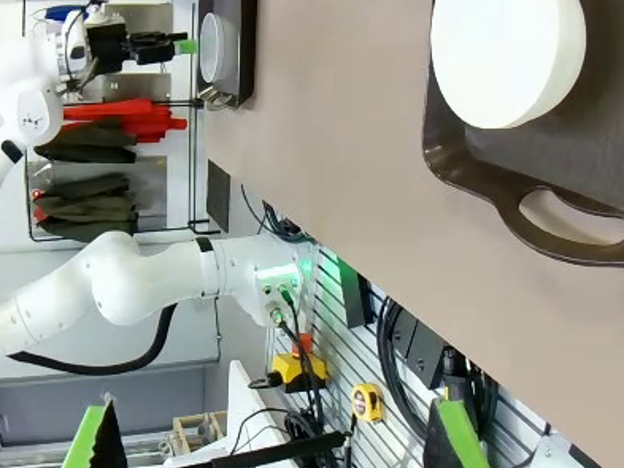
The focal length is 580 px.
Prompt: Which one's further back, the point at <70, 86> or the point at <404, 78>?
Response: point at <70, 86>

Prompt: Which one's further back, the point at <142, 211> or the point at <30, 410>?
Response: point at <142, 211>

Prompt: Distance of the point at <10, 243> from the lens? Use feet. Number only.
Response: 13.3

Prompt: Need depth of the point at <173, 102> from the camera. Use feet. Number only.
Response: 14.4

